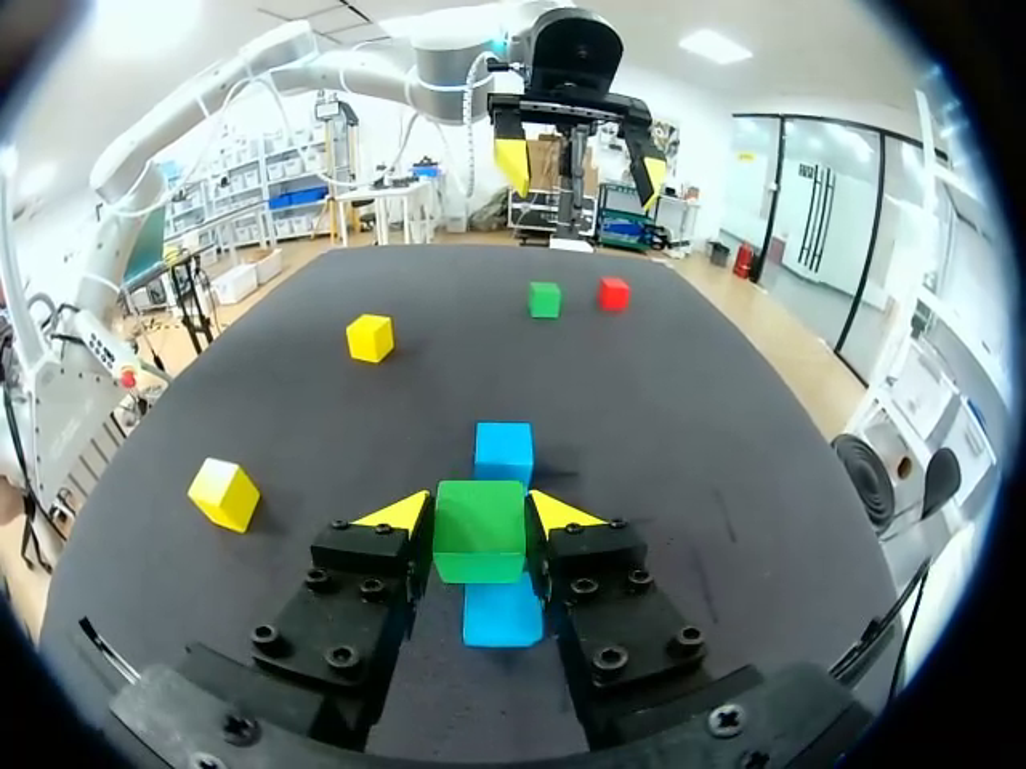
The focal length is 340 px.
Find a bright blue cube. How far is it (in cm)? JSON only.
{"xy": [504, 447], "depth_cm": 17.5}
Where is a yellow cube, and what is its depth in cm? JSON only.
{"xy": [369, 335], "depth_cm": 27.2}
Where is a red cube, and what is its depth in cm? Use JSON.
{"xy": [614, 292], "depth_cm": 37.9}
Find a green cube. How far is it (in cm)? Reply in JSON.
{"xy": [478, 513], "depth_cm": 9.9}
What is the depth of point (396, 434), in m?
0.218
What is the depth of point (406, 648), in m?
0.109
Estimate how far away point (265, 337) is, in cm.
32.1
